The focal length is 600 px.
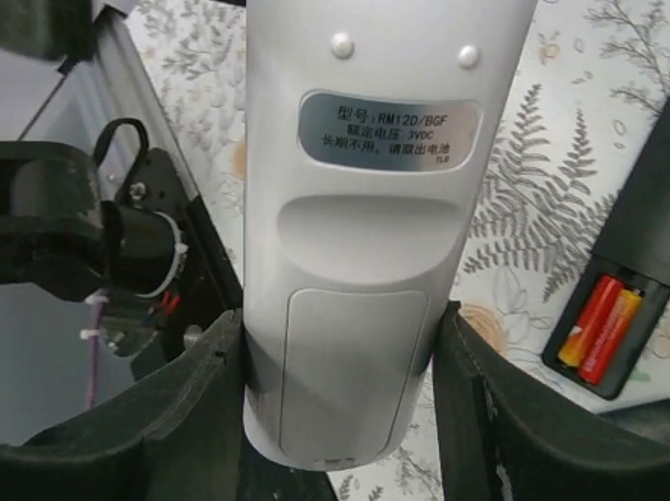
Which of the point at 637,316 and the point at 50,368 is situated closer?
the point at 637,316

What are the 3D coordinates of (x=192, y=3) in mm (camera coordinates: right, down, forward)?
(-125, -216, 522)

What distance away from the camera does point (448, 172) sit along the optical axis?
102mm

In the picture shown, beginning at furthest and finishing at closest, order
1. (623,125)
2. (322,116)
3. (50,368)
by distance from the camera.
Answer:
(50,368)
(623,125)
(322,116)

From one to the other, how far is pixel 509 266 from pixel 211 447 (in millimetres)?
232

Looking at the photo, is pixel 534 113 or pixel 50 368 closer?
pixel 534 113

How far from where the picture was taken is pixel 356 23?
8.4 centimetres

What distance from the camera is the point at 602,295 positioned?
259 mm

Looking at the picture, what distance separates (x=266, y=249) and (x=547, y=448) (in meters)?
0.064

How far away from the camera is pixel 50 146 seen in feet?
1.198

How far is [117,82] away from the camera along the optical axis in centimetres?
57.3

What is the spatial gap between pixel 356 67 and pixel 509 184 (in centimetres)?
23.9

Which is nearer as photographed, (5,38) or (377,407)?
(5,38)

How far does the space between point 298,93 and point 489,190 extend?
24.1 cm

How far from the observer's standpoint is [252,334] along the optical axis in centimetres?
13.1

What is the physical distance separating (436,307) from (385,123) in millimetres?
47

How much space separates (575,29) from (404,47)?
26.1cm

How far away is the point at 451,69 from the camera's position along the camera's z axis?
0.089 metres

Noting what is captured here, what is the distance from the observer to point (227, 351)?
0.375ft

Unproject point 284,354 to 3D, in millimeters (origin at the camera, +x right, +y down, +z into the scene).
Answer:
(-11, 22, 129)

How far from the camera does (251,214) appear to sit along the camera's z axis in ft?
0.372

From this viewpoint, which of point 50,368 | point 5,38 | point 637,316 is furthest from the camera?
point 50,368

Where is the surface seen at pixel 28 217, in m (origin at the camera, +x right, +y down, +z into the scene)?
(-0.171, -0.018, 0.336)
